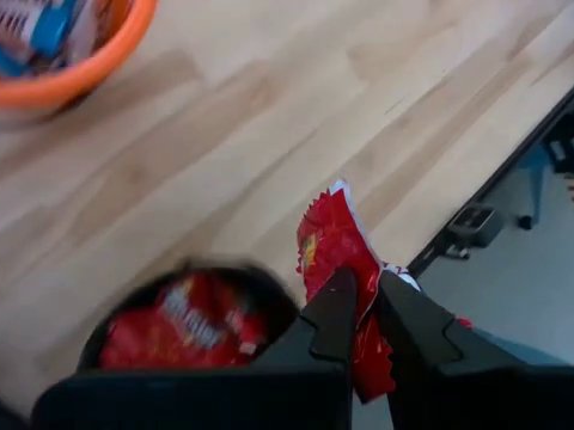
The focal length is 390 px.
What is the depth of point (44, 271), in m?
0.300
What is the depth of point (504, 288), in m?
1.745
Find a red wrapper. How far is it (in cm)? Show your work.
Location: (200, 330)
Opposite edges: (114, 320), (261, 318)
Apparent size = √((261 - 114)² + (320 - 318)²) = 147 px
Real size ≈ 9.4 cm
Depth = focal length × real size / apparent size = 390 × 9.4 / 147 = 24.9 cm
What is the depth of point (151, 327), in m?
0.260
